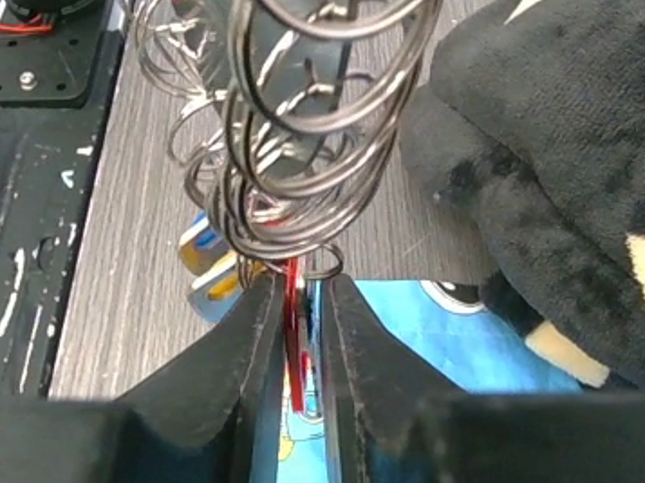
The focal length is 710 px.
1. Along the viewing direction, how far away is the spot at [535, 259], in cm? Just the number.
27.2
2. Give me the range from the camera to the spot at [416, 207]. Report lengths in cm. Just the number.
38.5
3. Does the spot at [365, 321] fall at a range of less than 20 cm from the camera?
yes
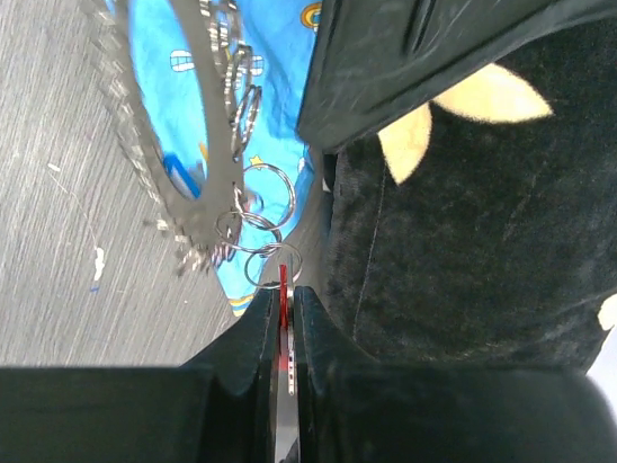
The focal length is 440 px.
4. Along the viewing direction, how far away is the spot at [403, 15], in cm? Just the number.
11.2
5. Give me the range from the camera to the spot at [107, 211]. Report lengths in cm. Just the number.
36.3
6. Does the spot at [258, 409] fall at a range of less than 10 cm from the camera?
yes
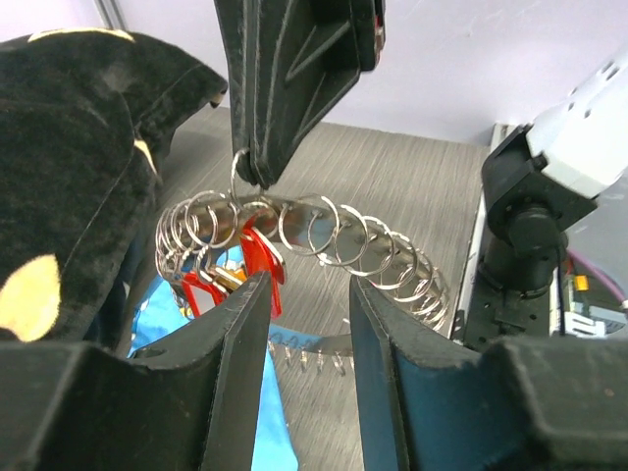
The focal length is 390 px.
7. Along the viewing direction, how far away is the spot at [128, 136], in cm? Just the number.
39.0
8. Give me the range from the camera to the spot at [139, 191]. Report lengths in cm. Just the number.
37.8
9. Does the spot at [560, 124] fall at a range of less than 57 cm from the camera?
yes
